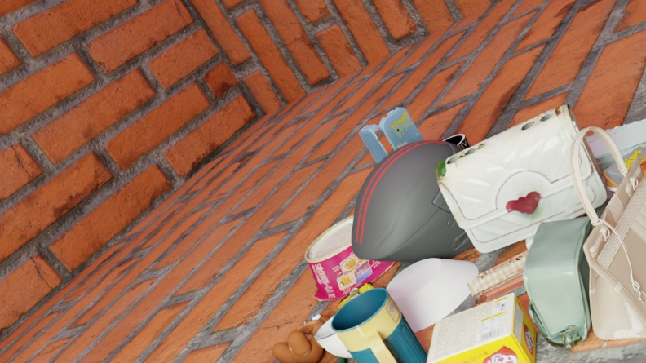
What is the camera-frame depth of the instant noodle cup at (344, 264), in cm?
130.2
